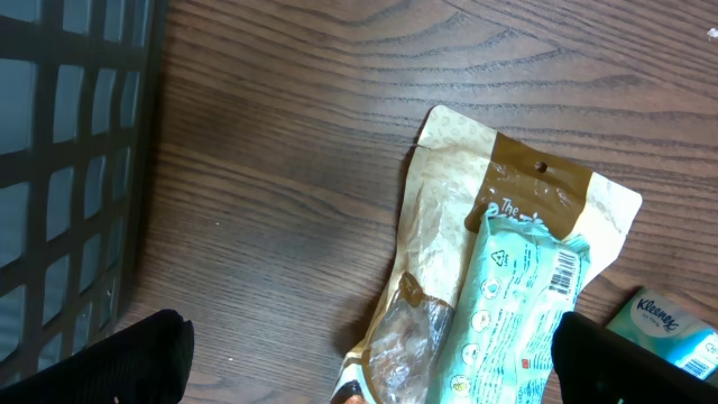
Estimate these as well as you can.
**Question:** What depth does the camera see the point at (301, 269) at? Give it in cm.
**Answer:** around 24.7cm

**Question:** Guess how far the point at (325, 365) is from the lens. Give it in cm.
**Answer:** around 26.9cm

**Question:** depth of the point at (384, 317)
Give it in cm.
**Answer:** around 23.2cm

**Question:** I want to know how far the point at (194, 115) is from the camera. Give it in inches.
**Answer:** around 8.6in

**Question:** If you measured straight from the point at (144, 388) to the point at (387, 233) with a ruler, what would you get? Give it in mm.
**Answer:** around 175mm

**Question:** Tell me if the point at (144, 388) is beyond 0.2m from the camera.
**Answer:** nope

